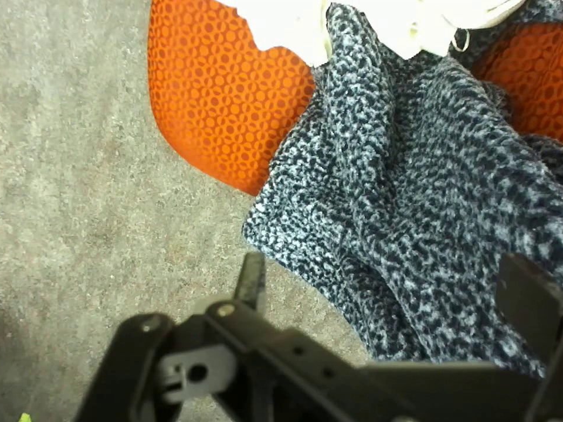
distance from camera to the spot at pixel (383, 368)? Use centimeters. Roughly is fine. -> The depth is 10 cm.
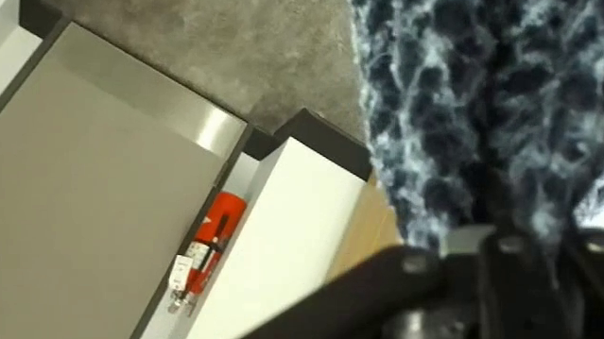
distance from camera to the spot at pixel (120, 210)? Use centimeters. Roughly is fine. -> The depth is 301 cm.
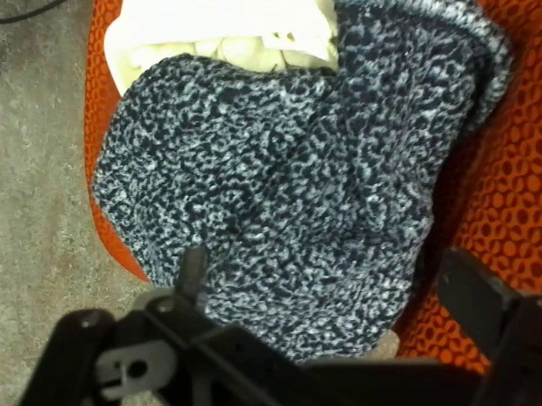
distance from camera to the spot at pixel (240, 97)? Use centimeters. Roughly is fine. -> The depth is 38 cm.
